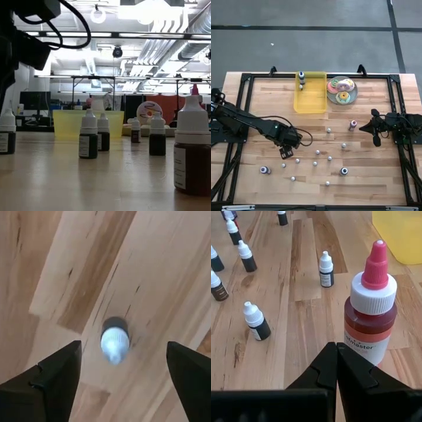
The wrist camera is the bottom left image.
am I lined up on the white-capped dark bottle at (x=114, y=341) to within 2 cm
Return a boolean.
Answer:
True
